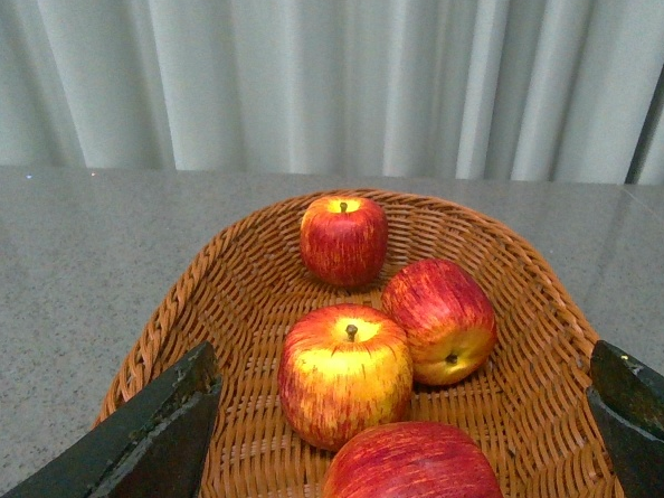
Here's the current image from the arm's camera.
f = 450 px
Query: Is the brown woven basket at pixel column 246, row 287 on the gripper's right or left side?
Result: left
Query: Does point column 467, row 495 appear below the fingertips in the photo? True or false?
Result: True.
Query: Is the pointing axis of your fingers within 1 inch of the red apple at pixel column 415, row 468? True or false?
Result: False.
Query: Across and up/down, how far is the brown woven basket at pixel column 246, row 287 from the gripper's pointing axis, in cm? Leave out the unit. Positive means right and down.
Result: (-9.0, 11.8)
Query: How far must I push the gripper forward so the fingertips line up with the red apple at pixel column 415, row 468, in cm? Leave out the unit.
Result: 2.0
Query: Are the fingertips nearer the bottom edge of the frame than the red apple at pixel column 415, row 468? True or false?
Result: False.
